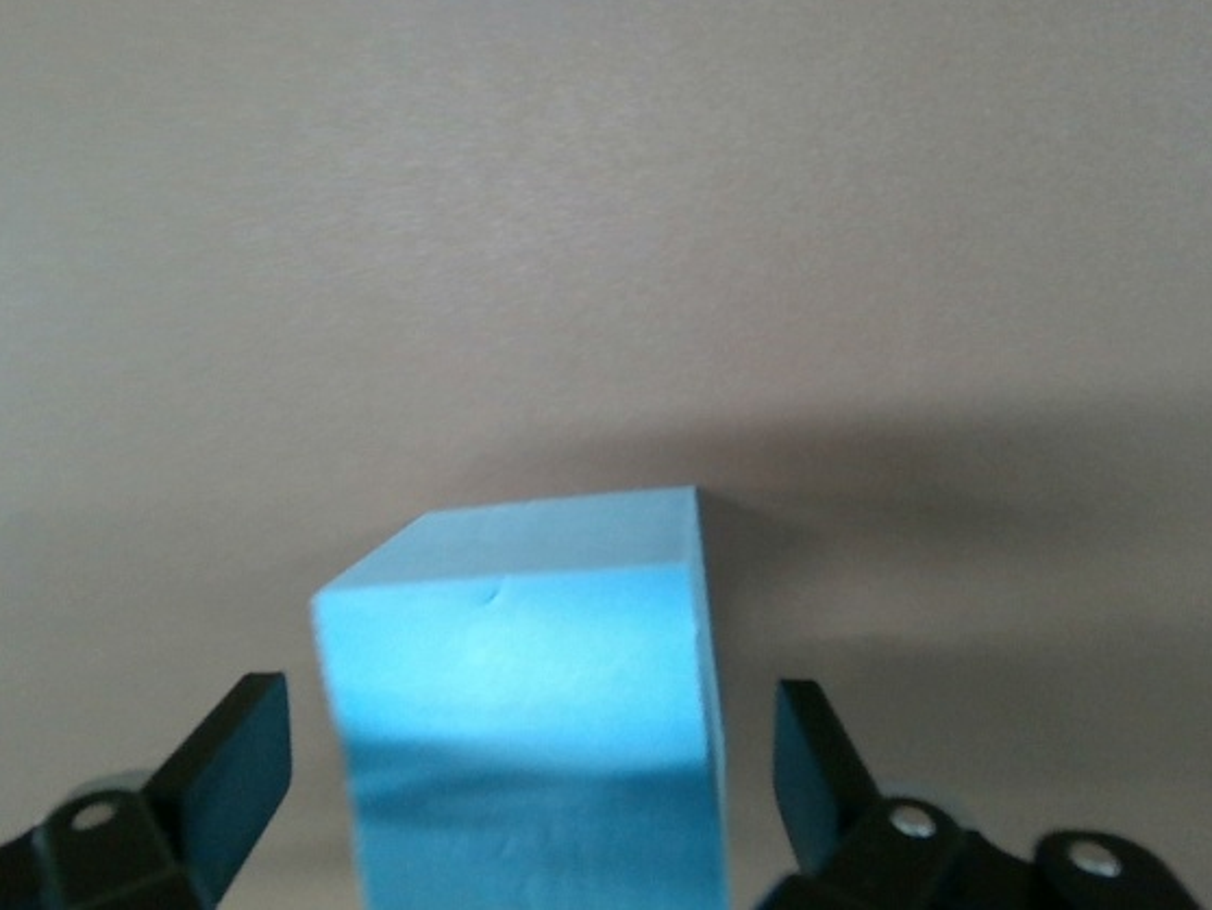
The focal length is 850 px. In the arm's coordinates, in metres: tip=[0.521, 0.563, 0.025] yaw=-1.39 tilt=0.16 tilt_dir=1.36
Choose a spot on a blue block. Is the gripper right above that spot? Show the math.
Blue block: pixel (525, 693)
Where the gripper would land: (539, 697)
Error right in the picture ≈ 0.006 m
Error up in the picture ≈ 0.015 m
Picture right, in the arm's axes = (cos(yaw), sin(yaw)) = (cos(-1.39), sin(-1.39)) = (0.180, -0.984)
Picture up, in the arm's axes = (-sin(yaw), cos(yaw)) = (0.984, 0.180)
Move = error right × picture right + error up × picture up = 0.006 × (0.180, -0.984) + 0.015 × (0.984, 0.180) = (0.016, -0.003) m
New position = tip + move = (0.521, 0.563) + (0.016, -0.003) = (0.537, 0.560) m
Length of the move = √(0.016² + (-0.003)²) = 0.016 m
Lined up (within 0.02 m)? 0.016 < 0.02, so yes
